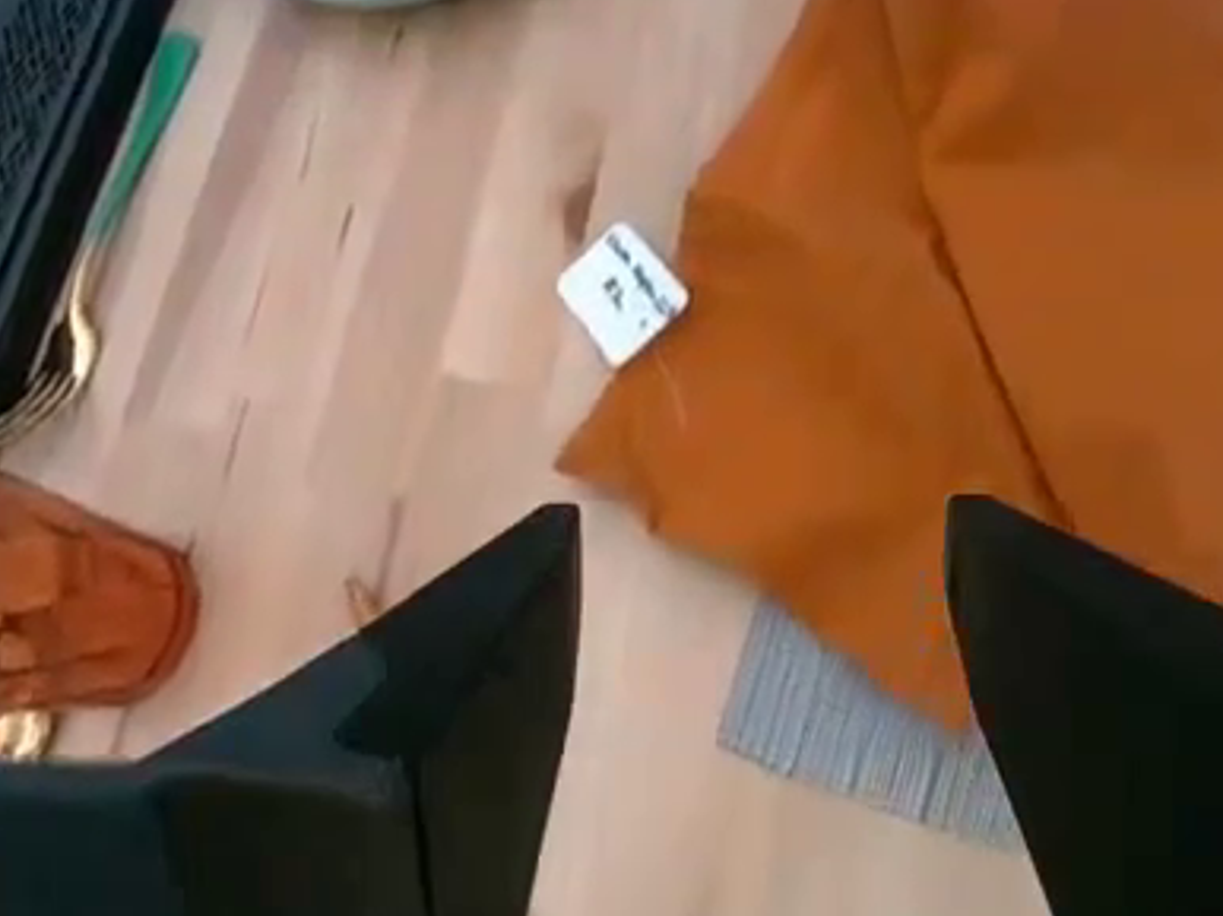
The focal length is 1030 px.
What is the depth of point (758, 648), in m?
0.315
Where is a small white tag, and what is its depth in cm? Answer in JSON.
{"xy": [622, 293], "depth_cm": 36.4}
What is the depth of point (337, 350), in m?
0.388
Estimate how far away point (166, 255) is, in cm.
42.3
